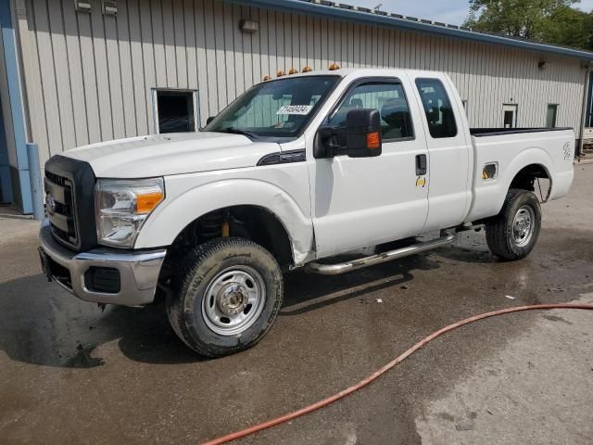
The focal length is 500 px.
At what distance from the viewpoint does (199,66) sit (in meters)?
9.56

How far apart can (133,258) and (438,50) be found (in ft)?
42.3

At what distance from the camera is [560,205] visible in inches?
387

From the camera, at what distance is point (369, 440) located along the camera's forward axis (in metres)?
2.65

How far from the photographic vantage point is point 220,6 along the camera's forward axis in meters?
9.62

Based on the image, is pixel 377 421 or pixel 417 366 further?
pixel 417 366

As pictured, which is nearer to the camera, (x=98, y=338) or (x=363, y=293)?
(x=98, y=338)

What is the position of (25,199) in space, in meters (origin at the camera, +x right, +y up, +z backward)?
(-4.56, 0.38, -8.43)

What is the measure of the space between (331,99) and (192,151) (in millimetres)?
1246

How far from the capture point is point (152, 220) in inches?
122

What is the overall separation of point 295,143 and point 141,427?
2.15 m

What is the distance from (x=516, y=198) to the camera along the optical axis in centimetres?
570

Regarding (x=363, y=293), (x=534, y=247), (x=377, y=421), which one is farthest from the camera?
(x=534, y=247)

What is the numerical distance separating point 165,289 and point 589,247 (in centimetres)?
575

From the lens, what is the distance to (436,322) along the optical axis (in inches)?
165

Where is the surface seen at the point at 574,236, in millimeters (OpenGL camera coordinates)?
(4013, -208, -7238)

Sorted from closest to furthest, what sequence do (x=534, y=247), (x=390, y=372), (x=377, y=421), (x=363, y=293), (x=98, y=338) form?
(x=377, y=421) < (x=390, y=372) < (x=98, y=338) < (x=363, y=293) < (x=534, y=247)

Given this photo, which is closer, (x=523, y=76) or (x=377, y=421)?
(x=377, y=421)

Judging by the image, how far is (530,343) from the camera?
3.74m

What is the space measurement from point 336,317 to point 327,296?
0.55 metres

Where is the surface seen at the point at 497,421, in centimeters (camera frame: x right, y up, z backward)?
(112, -111, -279)

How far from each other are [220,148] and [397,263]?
3164 mm

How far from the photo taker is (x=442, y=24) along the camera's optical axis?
535 inches
